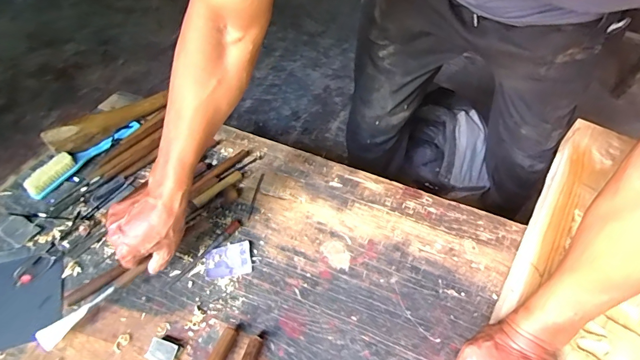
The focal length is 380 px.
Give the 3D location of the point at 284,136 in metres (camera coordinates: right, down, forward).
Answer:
(-0.141, -0.174, 1.501)

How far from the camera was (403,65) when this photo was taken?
2.280ft

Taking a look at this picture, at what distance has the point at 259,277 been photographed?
23.41 inches

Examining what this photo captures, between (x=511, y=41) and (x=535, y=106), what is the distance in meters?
0.173

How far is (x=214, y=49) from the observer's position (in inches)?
16.99

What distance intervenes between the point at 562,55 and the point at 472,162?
0.491 m

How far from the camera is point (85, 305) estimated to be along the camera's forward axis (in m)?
0.528

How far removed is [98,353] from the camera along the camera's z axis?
51.5cm

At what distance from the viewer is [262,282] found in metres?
0.591

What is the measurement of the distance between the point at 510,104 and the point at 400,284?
1.383 feet

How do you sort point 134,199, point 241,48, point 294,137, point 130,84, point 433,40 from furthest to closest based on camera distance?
point 130,84
point 294,137
point 433,40
point 134,199
point 241,48

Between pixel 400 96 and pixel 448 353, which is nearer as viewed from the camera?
pixel 448 353

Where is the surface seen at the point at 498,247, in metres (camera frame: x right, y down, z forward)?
(0.302, 0.113, 0.635)

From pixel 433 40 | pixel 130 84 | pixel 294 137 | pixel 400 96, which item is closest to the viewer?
pixel 433 40

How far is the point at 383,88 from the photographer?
0.734m

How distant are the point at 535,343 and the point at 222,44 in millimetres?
499

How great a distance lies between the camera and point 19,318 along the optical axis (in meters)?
0.538

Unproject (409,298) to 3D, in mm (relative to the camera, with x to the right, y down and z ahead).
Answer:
(137, 182, 576)

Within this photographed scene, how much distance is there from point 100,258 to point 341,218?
405mm

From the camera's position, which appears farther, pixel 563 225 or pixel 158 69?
pixel 158 69

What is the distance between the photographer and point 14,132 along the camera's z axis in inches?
60.55

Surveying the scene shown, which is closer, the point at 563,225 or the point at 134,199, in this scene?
the point at 134,199

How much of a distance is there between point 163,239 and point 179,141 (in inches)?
5.44
